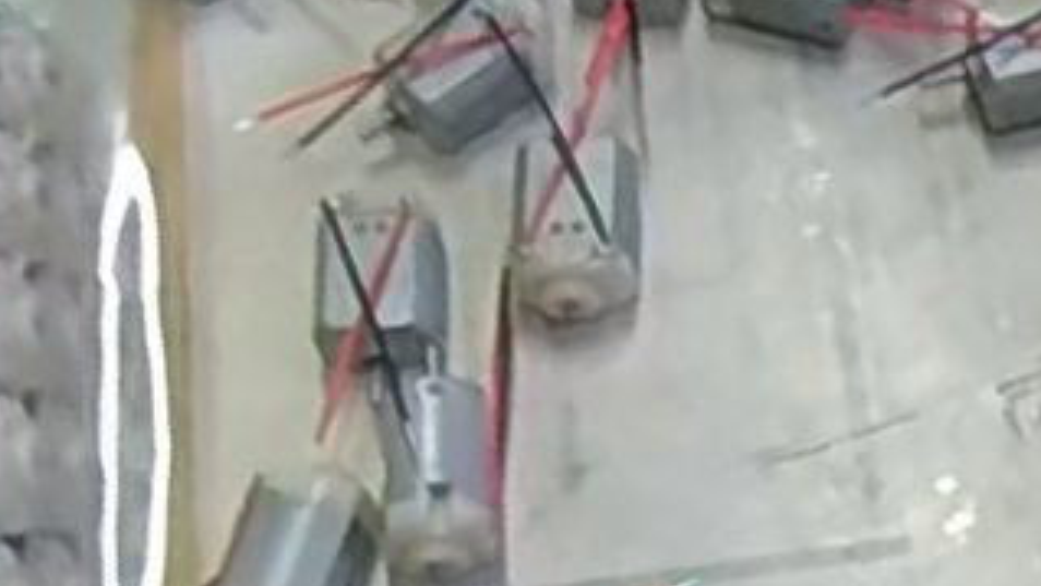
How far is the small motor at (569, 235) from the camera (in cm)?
31.5
